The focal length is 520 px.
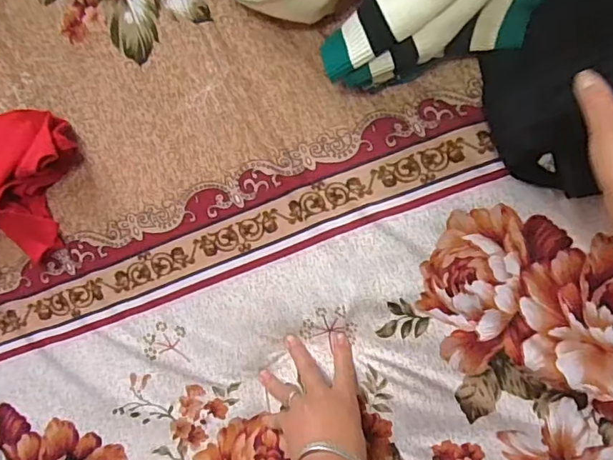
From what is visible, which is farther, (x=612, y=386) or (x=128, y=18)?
(x=128, y=18)

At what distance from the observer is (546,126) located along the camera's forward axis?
448mm

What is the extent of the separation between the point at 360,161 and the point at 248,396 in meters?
0.27

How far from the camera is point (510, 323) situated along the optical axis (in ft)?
1.59

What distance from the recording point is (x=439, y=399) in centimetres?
49.6

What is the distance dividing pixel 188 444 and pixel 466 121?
0.43 m

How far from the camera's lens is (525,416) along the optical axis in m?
0.48

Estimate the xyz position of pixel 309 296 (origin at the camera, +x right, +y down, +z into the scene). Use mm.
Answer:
(3, 69, 531)

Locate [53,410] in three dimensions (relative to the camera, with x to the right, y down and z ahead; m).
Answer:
(-0.272, 0.195, 0.538)

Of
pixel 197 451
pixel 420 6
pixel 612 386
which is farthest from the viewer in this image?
pixel 197 451

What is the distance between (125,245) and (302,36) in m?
0.28

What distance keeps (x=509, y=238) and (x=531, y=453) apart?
8.09 inches

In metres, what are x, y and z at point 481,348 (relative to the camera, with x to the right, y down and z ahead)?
(0.170, 0.115, 0.492)

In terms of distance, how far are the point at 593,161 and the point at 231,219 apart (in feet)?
1.08

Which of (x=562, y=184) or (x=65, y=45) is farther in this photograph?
(x=65, y=45)

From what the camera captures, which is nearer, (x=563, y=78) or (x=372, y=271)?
(x=563, y=78)

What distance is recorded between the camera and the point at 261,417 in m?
0.54

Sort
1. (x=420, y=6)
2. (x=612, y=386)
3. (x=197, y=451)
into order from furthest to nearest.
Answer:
1. (x=197, y=451)
2. (x=612, y=386)
3. (x=420, y=6)

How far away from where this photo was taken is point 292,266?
53.1 cm

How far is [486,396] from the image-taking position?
48.6 centimetres

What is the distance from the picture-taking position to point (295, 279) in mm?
531

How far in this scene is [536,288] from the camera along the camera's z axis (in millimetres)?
492

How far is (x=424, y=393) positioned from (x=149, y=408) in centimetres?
28.6
